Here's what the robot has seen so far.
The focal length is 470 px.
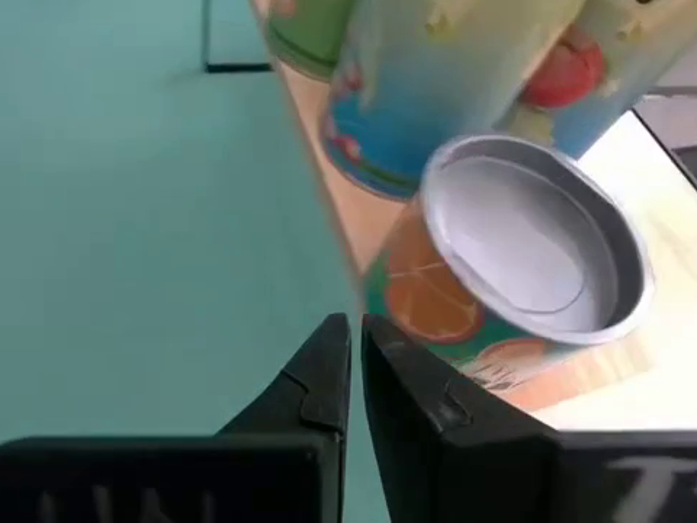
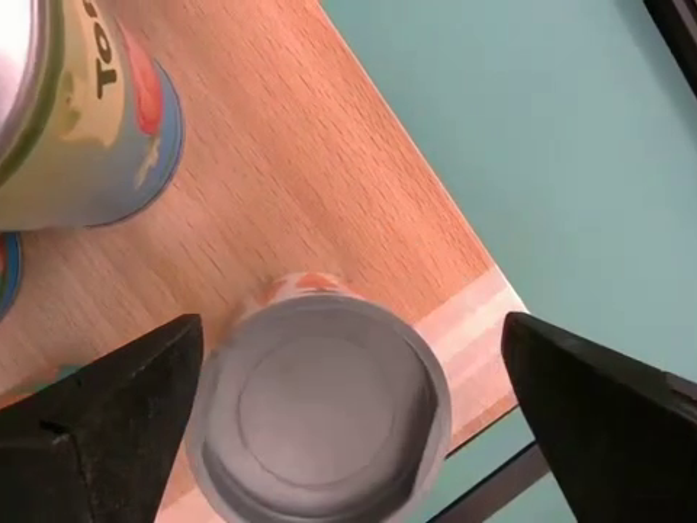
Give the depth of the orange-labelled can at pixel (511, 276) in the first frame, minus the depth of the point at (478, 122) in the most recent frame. -194 mm
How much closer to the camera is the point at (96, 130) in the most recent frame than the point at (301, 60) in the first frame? 123 mm
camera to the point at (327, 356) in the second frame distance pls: ~140 mm
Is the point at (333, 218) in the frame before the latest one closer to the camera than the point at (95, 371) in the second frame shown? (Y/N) N
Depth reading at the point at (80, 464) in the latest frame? ~59 mm
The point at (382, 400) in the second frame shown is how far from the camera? ~144 mm
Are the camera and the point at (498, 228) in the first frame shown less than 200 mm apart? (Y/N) Y
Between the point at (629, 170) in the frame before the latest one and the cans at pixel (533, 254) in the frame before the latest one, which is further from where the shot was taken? The point at (629, 170) in the frame before the latest one
